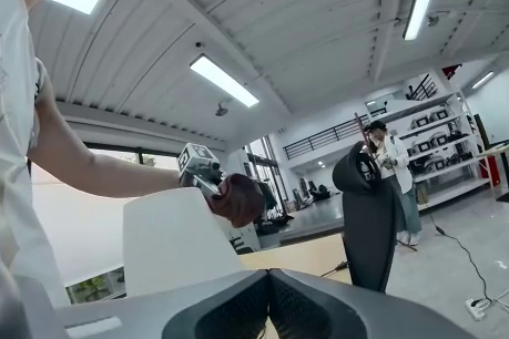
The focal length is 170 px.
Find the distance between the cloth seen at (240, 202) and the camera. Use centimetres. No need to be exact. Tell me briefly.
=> About 30 centimeters from the camera.
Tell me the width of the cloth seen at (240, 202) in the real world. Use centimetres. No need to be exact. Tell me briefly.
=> 9 centimeters wide.
